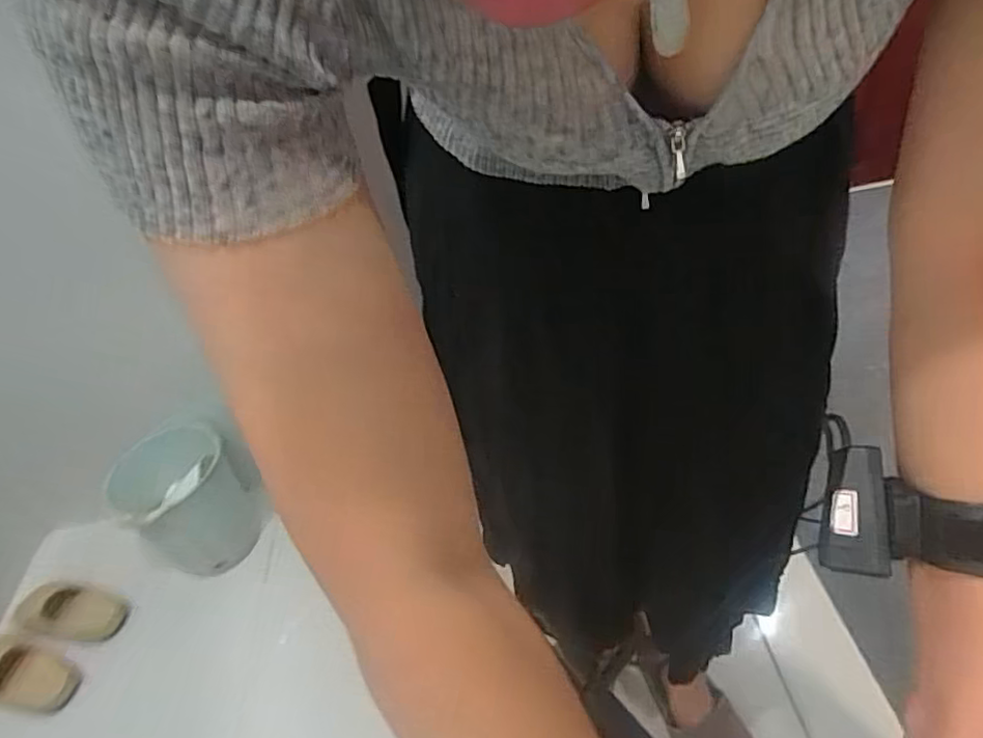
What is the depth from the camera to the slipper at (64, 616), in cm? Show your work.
Edges: (18, 603), (127, 619)
Actual span across the line of sight ≈ 22.7 cm
Span in pixels = √((127 − 18)² + (619 − 603)²) = 110 px
Focal length ≈ 610 px
Depth = focal length × actual span / span in pixels = 610 × 22.7 / 110 = 125.9 cm
